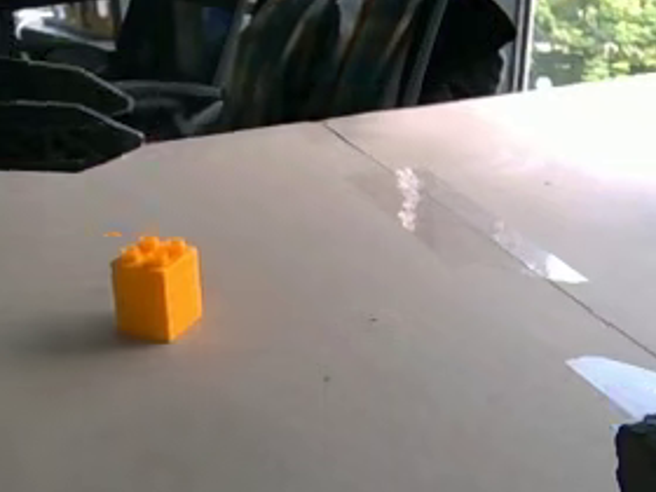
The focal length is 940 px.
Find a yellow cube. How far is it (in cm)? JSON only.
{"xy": [158, 289], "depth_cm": 43.2}
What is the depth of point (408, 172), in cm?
65.3
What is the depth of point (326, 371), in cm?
41.4
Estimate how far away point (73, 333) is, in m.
0.465
